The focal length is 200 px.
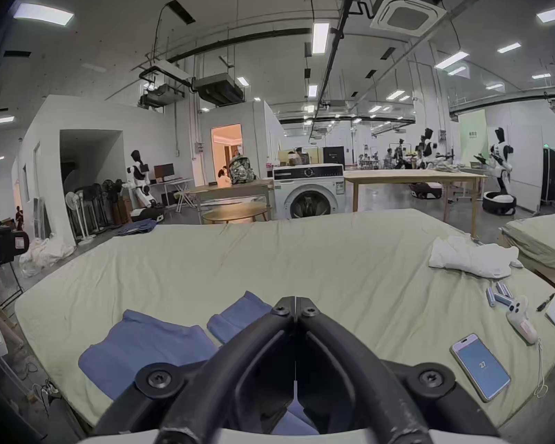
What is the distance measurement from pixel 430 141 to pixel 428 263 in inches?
165.24

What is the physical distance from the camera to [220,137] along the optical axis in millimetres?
6581

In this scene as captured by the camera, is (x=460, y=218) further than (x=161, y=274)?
Yes

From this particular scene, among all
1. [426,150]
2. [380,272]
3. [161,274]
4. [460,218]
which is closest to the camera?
[380,272]

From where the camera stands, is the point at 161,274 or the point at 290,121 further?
the point at 290,121

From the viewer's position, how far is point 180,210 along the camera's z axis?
4.62 metres

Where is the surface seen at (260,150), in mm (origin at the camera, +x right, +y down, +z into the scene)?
(-591, -2388, 6262)

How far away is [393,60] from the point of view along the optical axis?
16.936 feet

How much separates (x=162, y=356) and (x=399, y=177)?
1.85 m

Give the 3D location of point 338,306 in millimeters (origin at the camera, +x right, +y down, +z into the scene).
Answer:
(143, 204, 426)

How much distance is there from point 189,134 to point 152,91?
75.50 inches

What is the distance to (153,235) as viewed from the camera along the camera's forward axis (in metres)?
1.04

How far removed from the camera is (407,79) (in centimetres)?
499.2

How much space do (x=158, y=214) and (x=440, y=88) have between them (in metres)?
8.90

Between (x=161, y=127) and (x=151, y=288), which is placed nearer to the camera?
(x=151, y=288)

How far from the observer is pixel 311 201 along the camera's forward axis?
1657mm

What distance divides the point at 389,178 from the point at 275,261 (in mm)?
1336

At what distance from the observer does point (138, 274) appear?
2.043ft

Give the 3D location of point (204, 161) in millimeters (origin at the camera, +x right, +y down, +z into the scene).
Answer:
(-2613, -2114, 6505)

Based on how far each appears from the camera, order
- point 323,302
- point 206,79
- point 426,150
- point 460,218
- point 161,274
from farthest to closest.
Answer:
point 206,79 > point 426,150 > point 460,218 > point 161,274 > point 323,302

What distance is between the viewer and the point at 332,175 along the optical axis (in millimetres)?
1531

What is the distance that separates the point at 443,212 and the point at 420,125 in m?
4.29

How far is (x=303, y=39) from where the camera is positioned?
4742 millimetres
